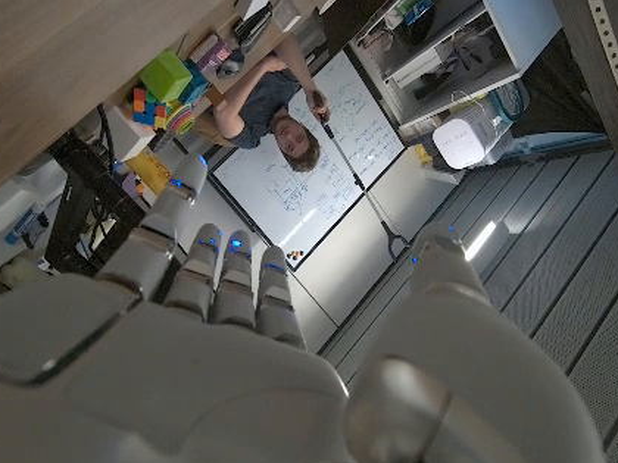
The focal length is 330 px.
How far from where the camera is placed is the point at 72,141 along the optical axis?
46.9 cm

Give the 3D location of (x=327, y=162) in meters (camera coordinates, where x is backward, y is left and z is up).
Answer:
(-2.128, -0.115, 0.407)

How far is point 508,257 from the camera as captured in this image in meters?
1.871

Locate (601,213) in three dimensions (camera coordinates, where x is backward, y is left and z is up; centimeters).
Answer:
(-167.8, -145.8, 7.7)

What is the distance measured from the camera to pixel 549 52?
1876 mm

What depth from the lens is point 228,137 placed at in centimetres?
153.8

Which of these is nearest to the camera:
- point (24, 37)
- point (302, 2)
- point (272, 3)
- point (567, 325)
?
point (24, 37)

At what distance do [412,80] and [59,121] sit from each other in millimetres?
2202

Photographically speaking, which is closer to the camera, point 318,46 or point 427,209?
point 318,46

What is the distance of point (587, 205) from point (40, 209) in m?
2.305

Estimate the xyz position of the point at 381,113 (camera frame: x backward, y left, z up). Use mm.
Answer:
(-2235, -483, 721)

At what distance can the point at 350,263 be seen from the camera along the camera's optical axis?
243.1cm

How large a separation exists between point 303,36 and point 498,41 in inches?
42.36

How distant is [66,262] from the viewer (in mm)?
600

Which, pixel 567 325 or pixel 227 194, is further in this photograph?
pixel 227 194

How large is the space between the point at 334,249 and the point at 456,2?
1509mm

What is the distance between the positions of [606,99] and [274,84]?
4.805 ft

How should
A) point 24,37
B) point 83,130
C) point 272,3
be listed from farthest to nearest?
point 272,3 → point 83,130 → point 24,37

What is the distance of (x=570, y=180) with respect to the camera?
78.83 inches

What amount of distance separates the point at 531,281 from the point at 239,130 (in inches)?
62.27

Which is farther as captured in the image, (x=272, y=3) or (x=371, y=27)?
(x=371, y=27)

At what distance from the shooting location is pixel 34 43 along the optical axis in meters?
0.273

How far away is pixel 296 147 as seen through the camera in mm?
1527
